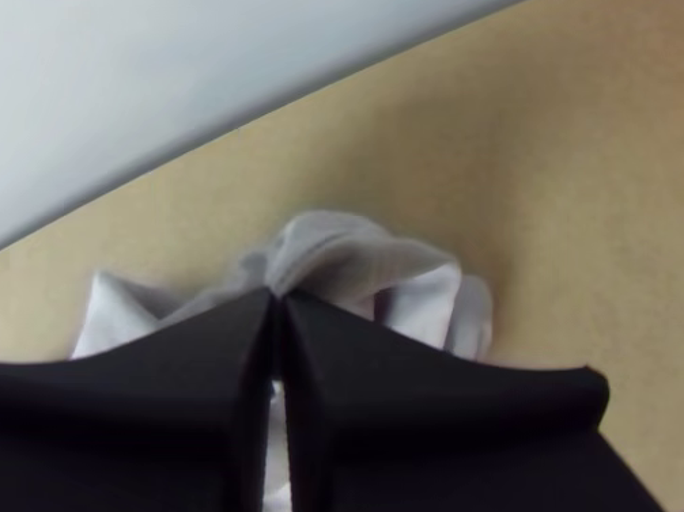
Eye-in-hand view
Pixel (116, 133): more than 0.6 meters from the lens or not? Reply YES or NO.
NO
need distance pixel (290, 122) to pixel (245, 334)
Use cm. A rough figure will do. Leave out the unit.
19
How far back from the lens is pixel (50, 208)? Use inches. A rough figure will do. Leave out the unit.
12
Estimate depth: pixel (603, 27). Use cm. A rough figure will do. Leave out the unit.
21
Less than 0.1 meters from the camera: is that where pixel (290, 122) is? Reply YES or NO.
NO
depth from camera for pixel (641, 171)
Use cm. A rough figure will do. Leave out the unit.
18
